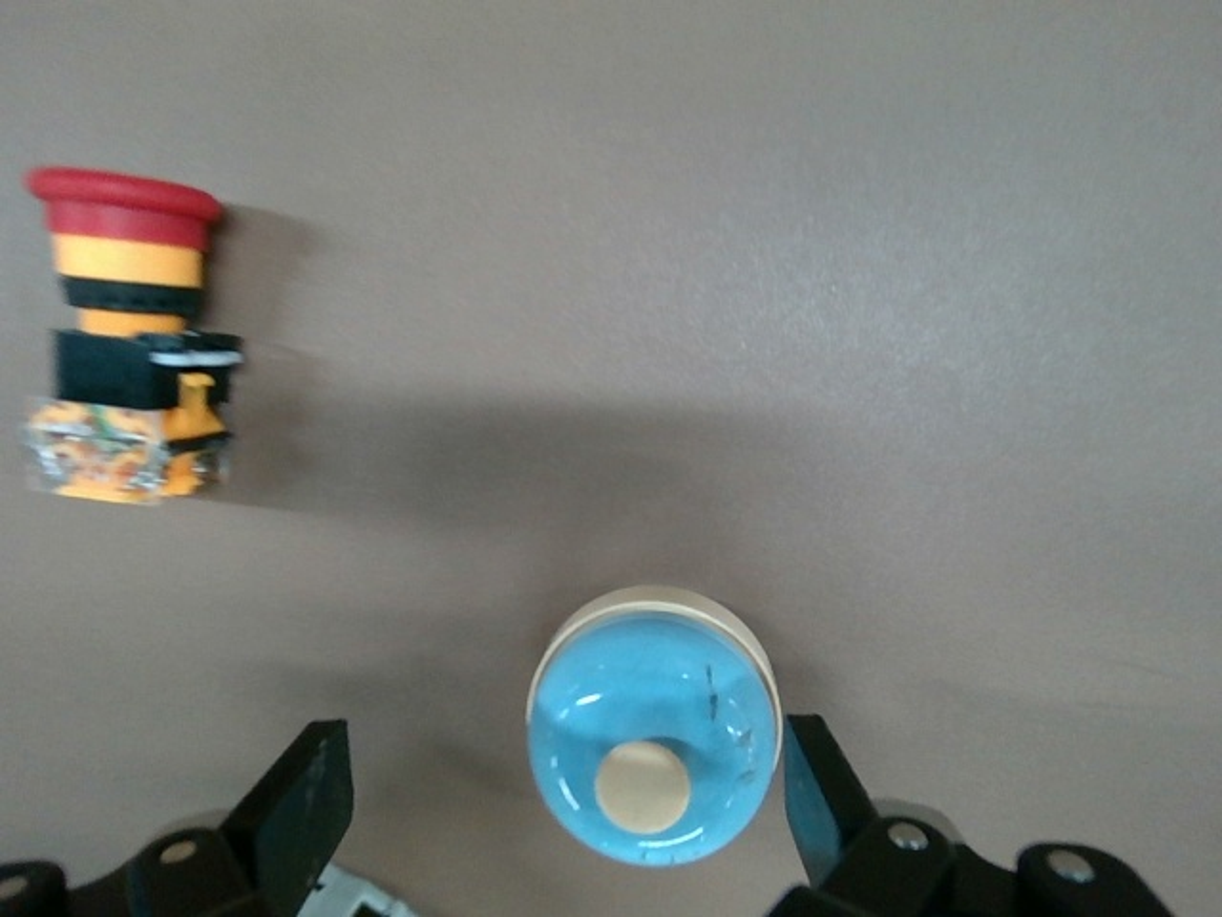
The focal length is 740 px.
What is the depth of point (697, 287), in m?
0.18
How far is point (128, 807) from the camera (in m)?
0.22
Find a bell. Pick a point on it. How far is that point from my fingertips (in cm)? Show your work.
Where the fingertips would meet: at (566, 730), depth ≈ 16.4 cm
Bell: at (653, 751), depth ≈ 15.7 cm
Ahead = object depth - fingertip depth = 15.7 - 16.4 = -0.7 cm
Right of the fingertips ≈ 1.9 cm
Down from the fingertips ≈ 0.2 cm
Distance = sqrt(ahead^2 + right^2 + down^2) = sqrt((-0.7)^2 + 1.9^2 + 0.2^2) = 2.0 cm
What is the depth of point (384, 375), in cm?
19.3
